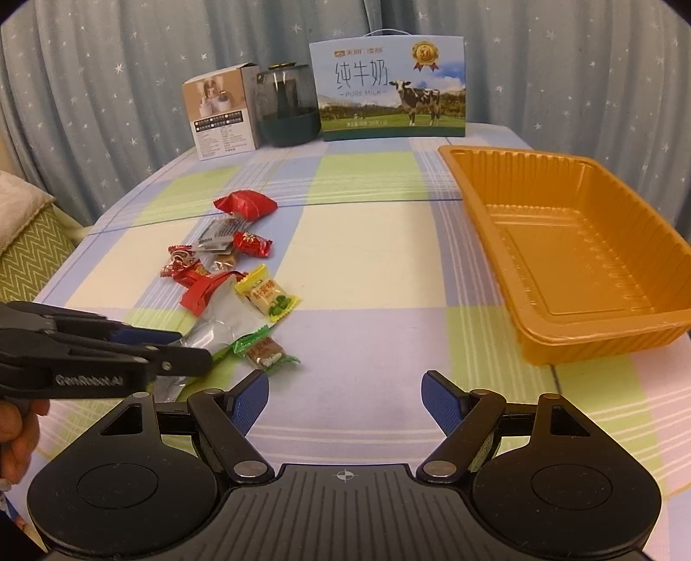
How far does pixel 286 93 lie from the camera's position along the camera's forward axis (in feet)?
1.664

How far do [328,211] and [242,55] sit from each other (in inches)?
24.25

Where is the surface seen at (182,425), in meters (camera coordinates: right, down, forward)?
(-0.046, 0.036, 0.079)

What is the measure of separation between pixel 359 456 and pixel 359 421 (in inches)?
0.87

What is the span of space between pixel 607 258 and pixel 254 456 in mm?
356

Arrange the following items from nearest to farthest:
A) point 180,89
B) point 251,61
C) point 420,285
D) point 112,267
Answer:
point 420,285 → point 112,267 → point 251,61 → point 180,89

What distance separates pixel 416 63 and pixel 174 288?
52.1cm

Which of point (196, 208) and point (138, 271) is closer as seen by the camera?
point (138, 271)

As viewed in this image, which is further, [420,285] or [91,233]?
[91,233]

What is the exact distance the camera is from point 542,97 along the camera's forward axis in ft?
1.901

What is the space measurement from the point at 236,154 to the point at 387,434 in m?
0.612

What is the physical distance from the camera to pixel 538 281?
0.796 ft

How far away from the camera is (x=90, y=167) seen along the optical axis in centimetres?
85.2

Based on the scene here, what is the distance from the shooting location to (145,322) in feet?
0.861

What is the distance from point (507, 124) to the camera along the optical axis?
0.647 m

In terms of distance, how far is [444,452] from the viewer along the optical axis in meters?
0.062

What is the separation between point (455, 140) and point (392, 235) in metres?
0.343

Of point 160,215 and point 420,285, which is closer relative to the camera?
point 420,285

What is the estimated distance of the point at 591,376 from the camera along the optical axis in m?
0.169

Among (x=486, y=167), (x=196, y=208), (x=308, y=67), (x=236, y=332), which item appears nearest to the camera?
(x=236, y=332)

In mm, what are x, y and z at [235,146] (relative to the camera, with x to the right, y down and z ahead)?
(-224, -311, 586)

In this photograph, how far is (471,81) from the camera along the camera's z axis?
60.2cm

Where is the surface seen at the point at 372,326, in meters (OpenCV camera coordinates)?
(0.020, 0.020, 0.231)
